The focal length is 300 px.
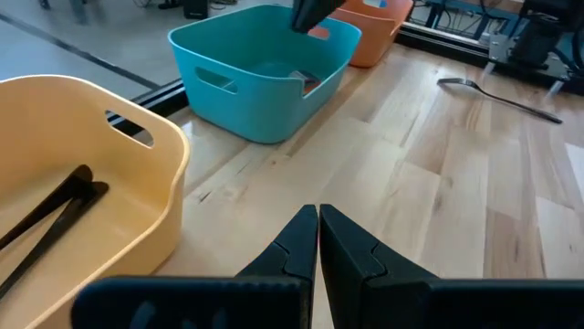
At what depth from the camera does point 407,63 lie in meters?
0.514

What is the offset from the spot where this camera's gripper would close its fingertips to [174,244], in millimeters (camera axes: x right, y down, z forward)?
(-87, 31, 82)

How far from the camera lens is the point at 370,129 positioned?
1.123ft

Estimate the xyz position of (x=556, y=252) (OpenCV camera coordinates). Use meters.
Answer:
(0.213, 0.069, 0.237)

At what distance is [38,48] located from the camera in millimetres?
2224

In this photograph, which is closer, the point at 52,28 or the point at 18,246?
the point at 18,246

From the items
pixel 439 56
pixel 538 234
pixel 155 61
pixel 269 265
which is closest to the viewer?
pixel 269 265

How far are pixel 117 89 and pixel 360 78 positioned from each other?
6.518 feet

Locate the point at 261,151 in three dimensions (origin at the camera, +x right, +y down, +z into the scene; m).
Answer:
(-0.031, -0.015, 0.287)

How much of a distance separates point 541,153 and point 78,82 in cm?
46.5

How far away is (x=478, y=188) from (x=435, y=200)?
2.21 inches

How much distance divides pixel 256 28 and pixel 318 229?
1.206ft

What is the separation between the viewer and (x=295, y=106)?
0.867 feet

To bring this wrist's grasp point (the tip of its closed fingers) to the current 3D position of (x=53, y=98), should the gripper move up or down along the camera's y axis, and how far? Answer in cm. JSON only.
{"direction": "up", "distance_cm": 6.6}

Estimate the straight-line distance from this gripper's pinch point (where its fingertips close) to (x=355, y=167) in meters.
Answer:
0.185

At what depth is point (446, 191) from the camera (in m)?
0.276

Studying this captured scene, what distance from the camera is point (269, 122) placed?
269mm

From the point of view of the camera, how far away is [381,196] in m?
0.262

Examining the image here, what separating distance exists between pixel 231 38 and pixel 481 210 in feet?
1.071

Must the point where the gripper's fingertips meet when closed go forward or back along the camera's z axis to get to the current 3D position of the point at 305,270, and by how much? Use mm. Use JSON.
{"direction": "back", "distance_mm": 49}

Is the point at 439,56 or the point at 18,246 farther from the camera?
the point at 439,56

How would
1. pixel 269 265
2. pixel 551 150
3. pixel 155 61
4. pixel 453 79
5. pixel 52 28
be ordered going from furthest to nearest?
1. pixel 52 28
2. pixel 155 61
3. pixel 453 79
4. pixel 551 150
5. pixel 269 265

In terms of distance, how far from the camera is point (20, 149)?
0.664 ft

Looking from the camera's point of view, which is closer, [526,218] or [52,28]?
[526,218]

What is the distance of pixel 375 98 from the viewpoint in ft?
1.316

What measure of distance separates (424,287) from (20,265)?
0.230 meters

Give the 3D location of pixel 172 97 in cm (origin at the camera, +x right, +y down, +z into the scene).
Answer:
(-12.7, -7.3, 31.0)
